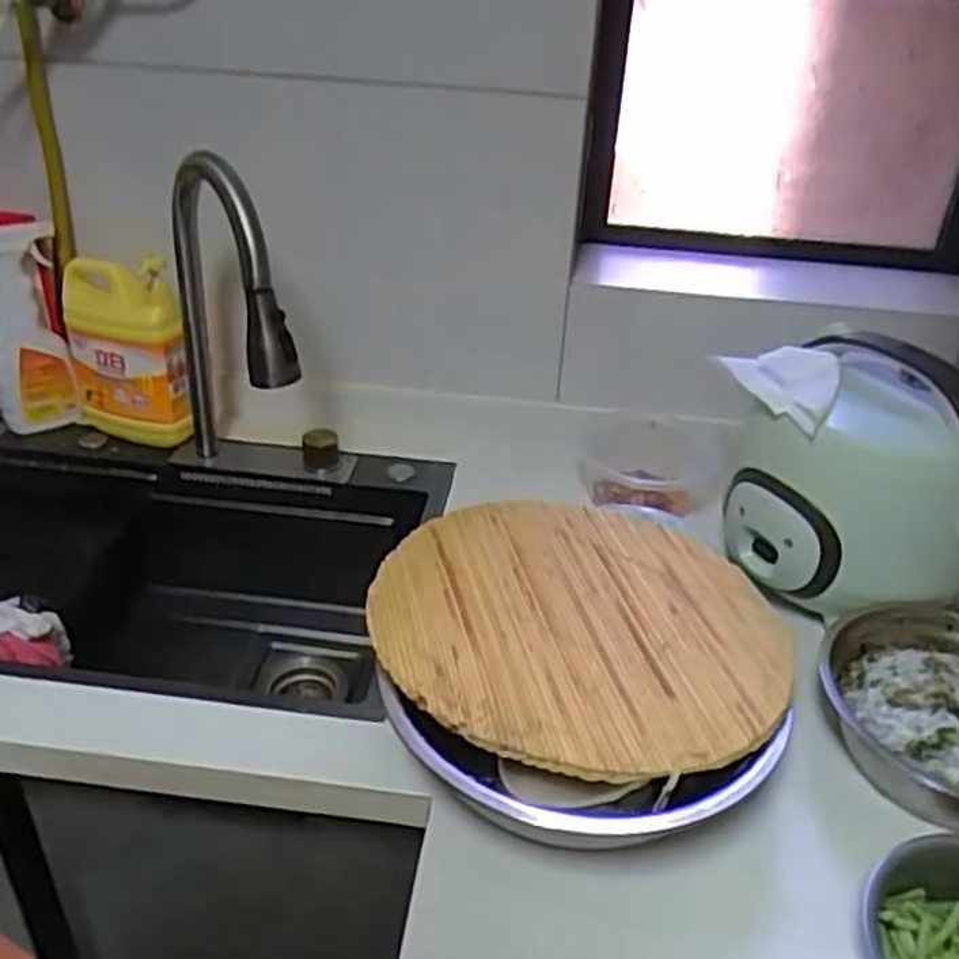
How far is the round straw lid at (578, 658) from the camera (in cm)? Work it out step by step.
Opposite edges: (367, 589), (789, 704)
True size ≈ 37.0 cm
Apparent size = sqrt((789 - 367)^2 + (704 - 589)^2) = 437 px
Focal length ≈ 900 px
Distance = focal length * true size / apparent size = 900 * 37.0 / 437 = 76.2 cm
